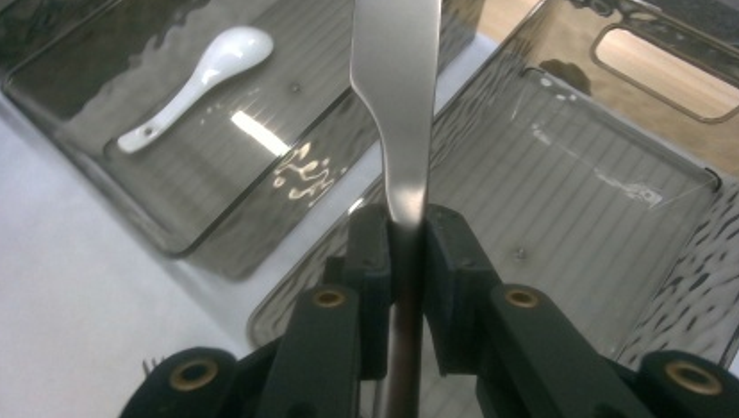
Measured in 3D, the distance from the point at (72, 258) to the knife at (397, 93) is 0.269 m.
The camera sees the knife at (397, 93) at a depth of 0.083 m.
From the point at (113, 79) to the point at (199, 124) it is 0.057 m.
